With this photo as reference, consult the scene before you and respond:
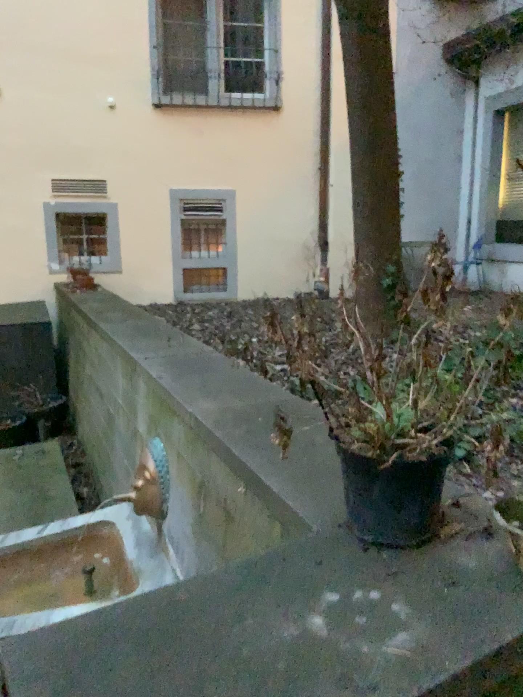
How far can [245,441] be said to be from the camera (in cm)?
196

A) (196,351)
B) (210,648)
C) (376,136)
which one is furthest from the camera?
(376,136)

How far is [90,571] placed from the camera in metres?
2.75

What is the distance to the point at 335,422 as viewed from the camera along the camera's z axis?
1364 millimetres

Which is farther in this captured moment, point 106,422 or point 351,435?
point 106,422

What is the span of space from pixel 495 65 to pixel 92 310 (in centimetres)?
343

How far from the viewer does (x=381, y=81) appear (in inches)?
150

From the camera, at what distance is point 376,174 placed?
3969 mm

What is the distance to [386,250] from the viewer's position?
414 cm

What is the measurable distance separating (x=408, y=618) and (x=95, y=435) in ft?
12.4

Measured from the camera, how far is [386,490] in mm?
1273

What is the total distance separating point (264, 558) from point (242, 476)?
0.57 meters

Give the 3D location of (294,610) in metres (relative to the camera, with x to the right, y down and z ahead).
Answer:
(0.06, 0.50, 1.09)

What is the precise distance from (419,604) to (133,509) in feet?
6.75

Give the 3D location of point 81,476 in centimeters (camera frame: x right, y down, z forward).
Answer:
(-136, 104, 445)

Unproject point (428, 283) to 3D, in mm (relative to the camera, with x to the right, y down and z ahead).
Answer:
(357, -123, 1245)

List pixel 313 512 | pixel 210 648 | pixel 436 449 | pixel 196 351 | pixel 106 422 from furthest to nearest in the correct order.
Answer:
pixel 106 422
pixel 196 351
pixel 313 512
pixel 436 449
pixel 210 648

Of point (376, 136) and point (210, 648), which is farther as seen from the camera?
point (376, 136)

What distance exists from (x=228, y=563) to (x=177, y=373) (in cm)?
115

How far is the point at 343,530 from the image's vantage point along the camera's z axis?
139cm

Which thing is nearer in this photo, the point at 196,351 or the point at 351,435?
the point at 351,435

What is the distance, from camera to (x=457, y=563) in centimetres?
123

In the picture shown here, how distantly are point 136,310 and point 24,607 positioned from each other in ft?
8.20
